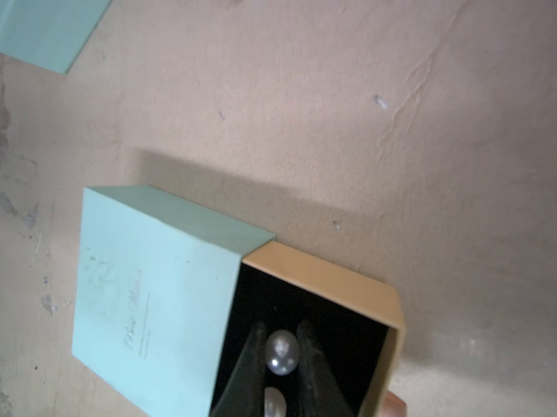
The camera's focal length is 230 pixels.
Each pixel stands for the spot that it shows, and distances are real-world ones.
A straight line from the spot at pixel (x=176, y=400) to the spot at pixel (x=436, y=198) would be 14.0 cm long.
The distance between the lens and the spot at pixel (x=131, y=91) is 15.0 cm.
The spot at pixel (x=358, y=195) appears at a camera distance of 10.6 cm.
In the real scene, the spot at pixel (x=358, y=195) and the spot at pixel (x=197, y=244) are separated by 7.3 cm, point to point.
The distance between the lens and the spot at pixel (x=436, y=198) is 9.6 cm.
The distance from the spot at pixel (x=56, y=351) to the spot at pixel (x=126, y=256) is 18.5 cm.
